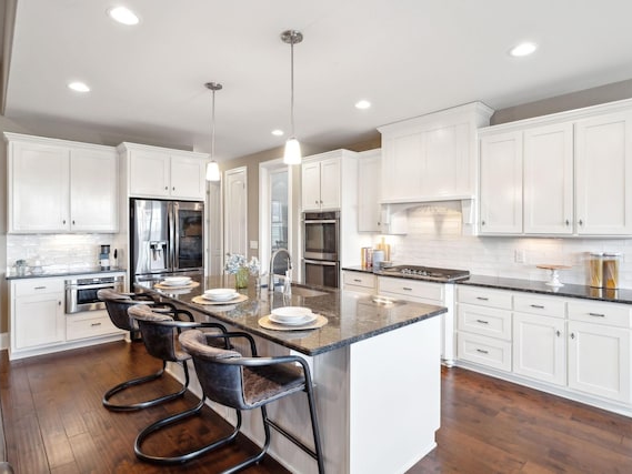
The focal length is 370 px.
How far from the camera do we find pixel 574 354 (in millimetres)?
2863

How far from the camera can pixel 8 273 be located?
422cm

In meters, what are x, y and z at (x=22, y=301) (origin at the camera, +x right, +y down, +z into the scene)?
(-3.06, 0.67, 3.96)

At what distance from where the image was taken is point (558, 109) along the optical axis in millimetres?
3400

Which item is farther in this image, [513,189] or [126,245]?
[126,245]

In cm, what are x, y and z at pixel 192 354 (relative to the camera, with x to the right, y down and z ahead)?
(-55, 52, 167)

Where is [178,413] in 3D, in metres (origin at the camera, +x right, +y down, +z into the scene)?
(-1.01, 1.29, 2.75)

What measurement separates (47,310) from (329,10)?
13.6 ft

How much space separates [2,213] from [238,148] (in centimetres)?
296

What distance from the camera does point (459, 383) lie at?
325 centimetres

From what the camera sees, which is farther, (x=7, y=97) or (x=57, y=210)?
(x=57, y=210)

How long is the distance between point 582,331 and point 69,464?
11.7 ft

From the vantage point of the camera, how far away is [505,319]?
324cm

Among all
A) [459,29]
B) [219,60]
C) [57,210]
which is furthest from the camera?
[57,210]

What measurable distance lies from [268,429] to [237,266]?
118cm

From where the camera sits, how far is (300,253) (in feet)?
17.4

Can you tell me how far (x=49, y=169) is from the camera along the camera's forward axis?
14.0ft

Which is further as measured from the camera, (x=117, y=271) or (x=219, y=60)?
(x=117, y=271)

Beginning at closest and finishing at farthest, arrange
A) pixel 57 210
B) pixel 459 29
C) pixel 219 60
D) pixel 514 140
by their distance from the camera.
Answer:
pixel 459 29 < pixel 219 60 < pixel 514 140 < pixel 57 210

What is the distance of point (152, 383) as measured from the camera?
10.9ft

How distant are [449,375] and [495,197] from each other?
1.75 metres

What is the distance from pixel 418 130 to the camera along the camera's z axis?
402cm

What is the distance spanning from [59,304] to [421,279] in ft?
12.9
